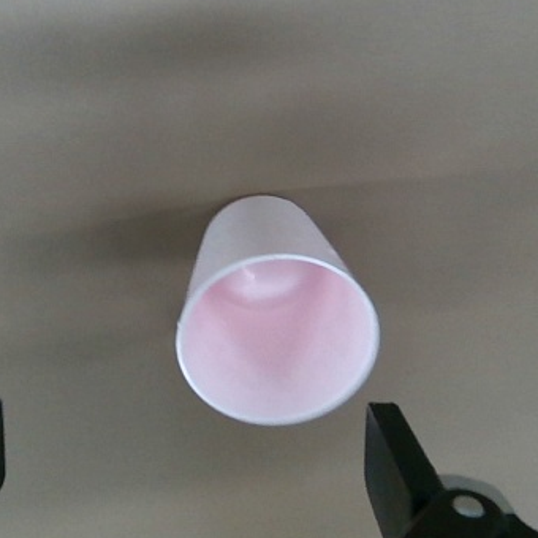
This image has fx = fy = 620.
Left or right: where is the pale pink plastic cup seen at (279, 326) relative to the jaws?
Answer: right
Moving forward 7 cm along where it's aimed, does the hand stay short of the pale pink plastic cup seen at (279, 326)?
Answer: yep
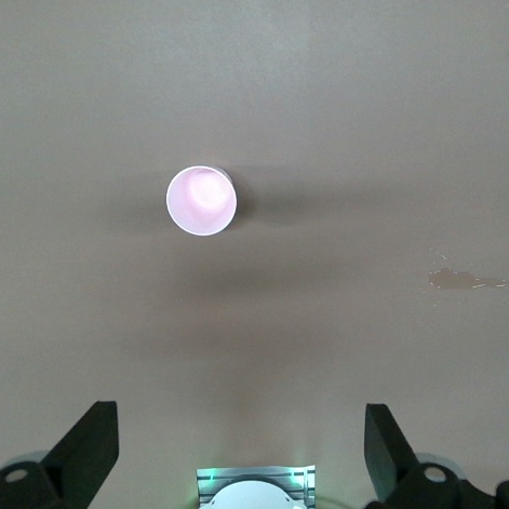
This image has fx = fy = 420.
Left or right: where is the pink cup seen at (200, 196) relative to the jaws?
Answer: left
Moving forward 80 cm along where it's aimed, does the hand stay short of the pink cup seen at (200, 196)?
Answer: nope
